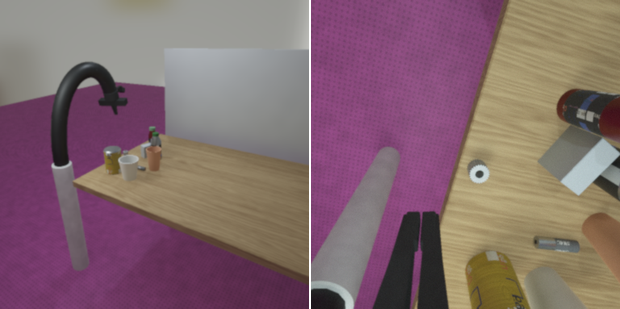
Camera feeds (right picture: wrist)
The camera sees point 477,180 at a depth of twelve inches.
From the viewpoint of this photo, the box at 578,158 is eleven inches away.
From the viewpoint of this photo, the can at 494,283 is twelve inches away.
Relative to the camera, the gear at 479,174 sits at a depth of twelve inches.
The Euclidean distance from the gear at 479,174 to the battery at 556,244 measures six inches.
The range offset of point 375,255 beyond the battery at 556,244 is twenty-eight inches.
From the lens, the bottle at 608,114 is about nine inches away.
